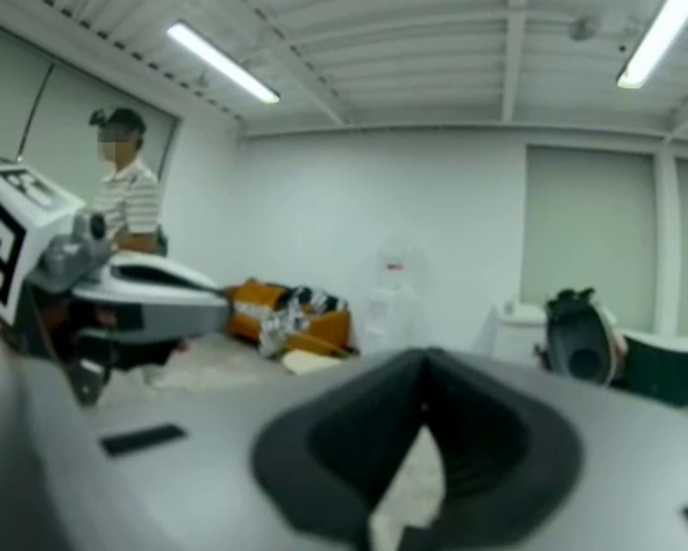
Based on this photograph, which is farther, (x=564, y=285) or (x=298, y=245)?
(x=298, y=245)

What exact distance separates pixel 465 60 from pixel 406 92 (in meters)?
0.804

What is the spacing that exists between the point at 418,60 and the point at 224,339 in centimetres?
353.6

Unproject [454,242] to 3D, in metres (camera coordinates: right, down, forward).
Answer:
(1.096, -0.313, 2.534)

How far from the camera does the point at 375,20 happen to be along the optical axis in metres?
1.429

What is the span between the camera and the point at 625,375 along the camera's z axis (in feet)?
5.392

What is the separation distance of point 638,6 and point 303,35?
97.44 inches

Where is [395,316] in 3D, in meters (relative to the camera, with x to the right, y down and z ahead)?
(0.478, 0.398, 2.604)

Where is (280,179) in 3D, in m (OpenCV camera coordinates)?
(-0.919, -1.278, 3.643)

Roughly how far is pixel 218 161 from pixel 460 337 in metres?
3.900

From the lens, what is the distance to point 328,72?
2239 mm

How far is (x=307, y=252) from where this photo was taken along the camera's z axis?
11.251 feet

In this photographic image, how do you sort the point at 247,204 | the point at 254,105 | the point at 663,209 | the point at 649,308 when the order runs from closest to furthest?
the point at 663,209 < the point at 649,308 < the point at 254,105 < the point at 247,204

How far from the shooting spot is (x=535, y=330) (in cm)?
185.3

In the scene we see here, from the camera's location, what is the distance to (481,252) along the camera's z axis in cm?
240.4

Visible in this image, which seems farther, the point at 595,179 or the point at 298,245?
the point at 298,245

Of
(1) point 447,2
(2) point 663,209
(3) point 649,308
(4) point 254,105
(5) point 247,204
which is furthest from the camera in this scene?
(5) point 247,204

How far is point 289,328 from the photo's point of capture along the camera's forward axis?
287.2 centimetres

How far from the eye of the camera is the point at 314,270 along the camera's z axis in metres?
3.388

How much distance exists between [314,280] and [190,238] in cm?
181.6

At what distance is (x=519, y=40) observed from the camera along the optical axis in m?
1.047

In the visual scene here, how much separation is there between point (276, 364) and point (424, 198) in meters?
2.268

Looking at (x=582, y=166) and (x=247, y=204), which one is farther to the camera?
(x=247, y=204)
